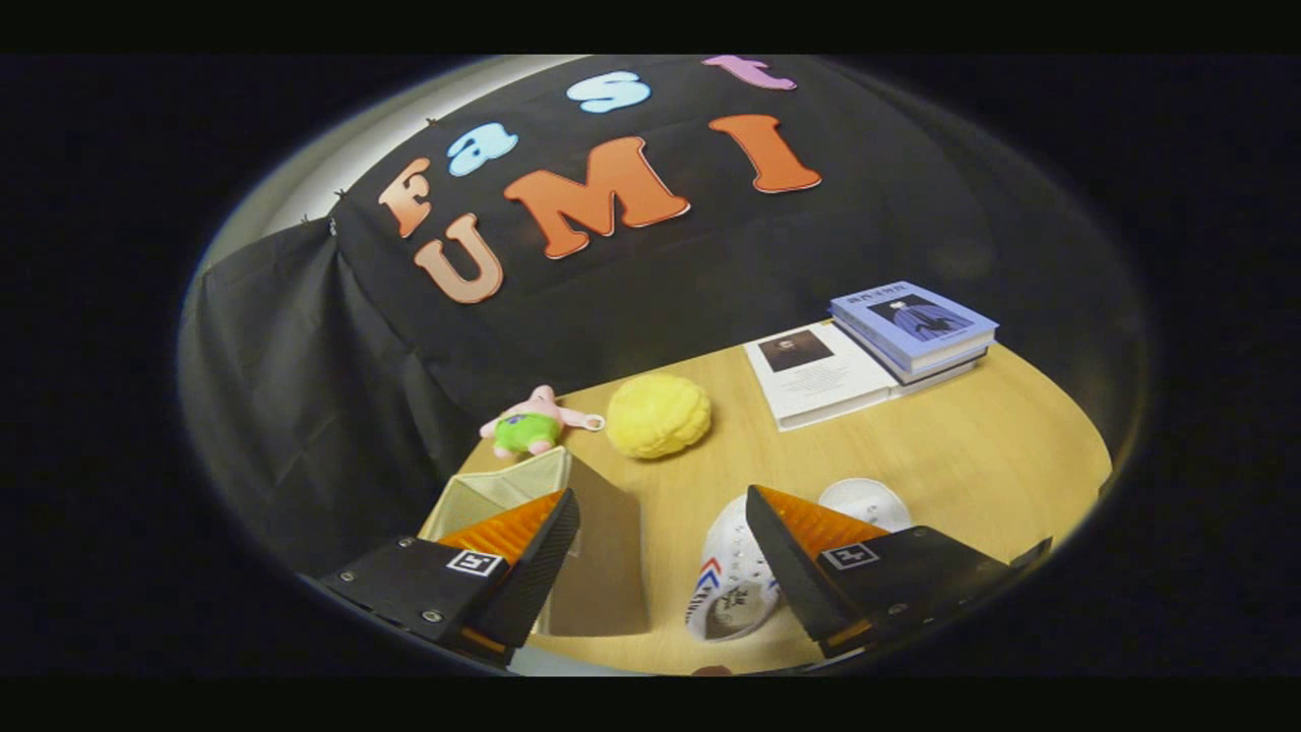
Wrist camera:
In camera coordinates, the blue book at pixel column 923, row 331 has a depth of 335 millimetres.
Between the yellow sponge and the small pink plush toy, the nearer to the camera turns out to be the yellow sponge.
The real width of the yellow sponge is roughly 143 millimetres.
